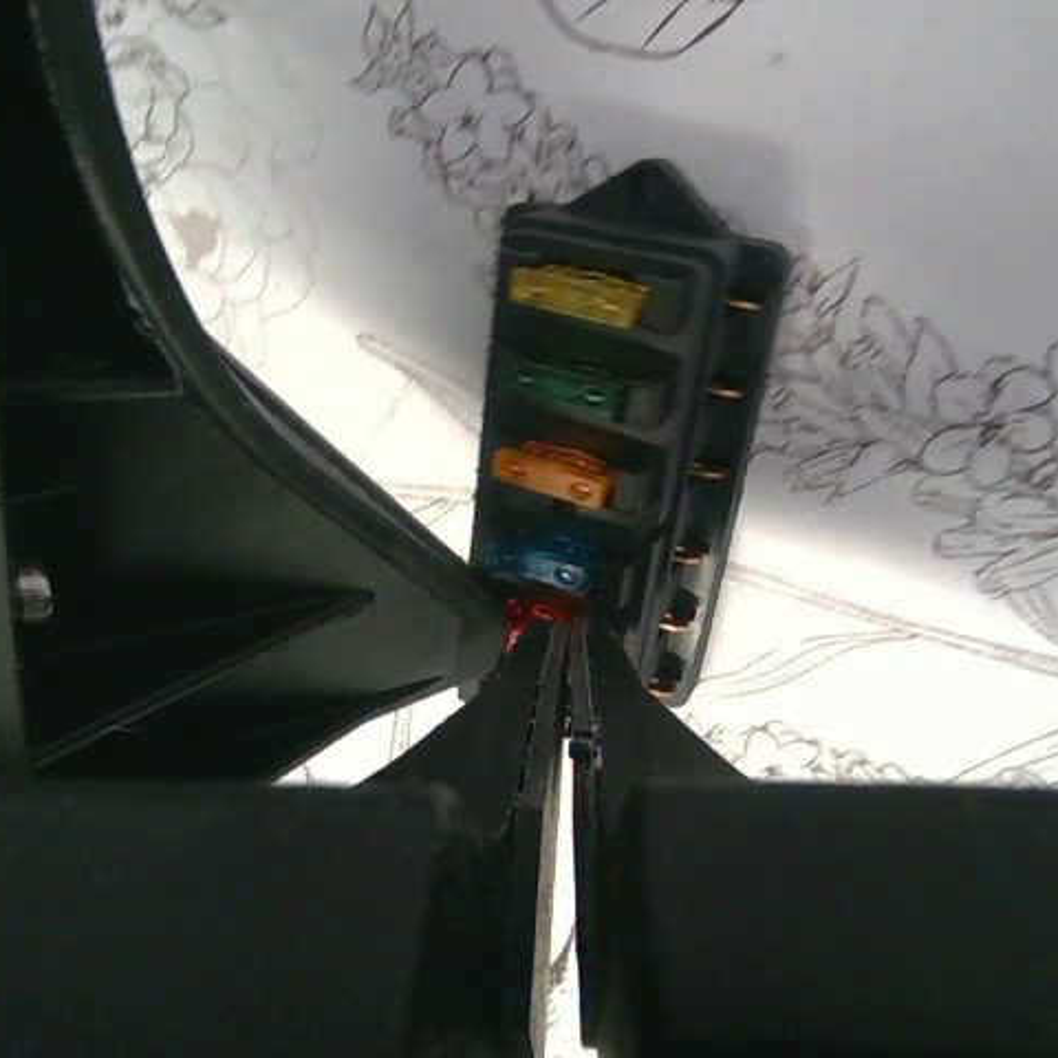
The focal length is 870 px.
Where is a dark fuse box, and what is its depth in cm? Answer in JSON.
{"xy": [638, 309], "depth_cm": 13.1}
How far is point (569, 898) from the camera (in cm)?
22.9
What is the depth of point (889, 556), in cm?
16.4
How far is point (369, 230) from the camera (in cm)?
17.7
